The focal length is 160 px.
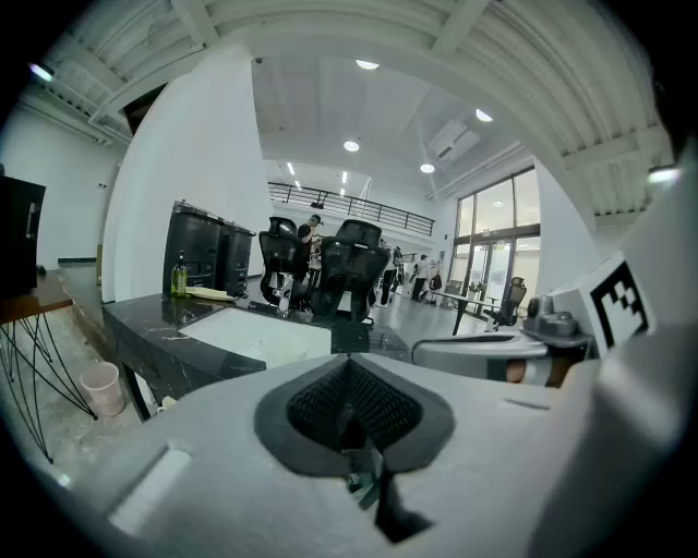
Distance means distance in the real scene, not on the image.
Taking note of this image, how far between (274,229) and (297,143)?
4937mm

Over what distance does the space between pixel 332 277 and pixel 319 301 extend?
0.219 m

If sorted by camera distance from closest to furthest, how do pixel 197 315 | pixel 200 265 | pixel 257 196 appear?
pixel 197 315 < pixel 200 265 < pixel 257 196

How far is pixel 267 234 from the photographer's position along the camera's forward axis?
1.385m

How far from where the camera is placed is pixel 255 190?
2.800 metres

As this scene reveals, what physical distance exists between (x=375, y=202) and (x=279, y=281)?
5.449m

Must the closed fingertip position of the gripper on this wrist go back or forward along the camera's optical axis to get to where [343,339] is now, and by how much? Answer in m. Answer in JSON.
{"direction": "forward", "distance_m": 0.441}

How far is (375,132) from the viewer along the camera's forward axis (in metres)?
3.879

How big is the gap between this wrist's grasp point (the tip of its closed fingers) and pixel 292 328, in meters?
0.538

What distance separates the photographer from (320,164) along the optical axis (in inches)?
188.59

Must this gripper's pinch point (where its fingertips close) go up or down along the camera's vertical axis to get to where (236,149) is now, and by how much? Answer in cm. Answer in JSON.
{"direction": "up", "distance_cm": 196.4}

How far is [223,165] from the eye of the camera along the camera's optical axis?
5.312 feet

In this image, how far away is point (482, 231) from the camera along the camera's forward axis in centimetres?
434.4

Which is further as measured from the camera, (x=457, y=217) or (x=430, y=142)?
(x=457, y=217)

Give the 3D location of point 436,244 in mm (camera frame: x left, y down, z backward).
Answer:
(-3335, -1287, -5840)

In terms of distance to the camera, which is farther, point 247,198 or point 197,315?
point 247,198

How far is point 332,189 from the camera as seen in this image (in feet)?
19.030

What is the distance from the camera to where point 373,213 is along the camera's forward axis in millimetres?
5902

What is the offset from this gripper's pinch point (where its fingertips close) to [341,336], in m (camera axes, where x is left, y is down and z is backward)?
(0.037, 0.158, -0.466)

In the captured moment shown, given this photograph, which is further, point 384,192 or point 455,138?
point 384,192

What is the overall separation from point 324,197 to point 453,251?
5.269 m

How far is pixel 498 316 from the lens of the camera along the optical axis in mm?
2378

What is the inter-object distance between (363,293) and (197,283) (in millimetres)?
1412

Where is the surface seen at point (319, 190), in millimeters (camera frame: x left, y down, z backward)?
(1158, -3296, -5676)

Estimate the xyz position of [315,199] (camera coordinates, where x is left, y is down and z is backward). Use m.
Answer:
(1.296, -2.963, -5.818)

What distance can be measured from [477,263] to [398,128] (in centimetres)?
471.6

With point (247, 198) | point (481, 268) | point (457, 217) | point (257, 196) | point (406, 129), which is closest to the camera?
point (247, 198)
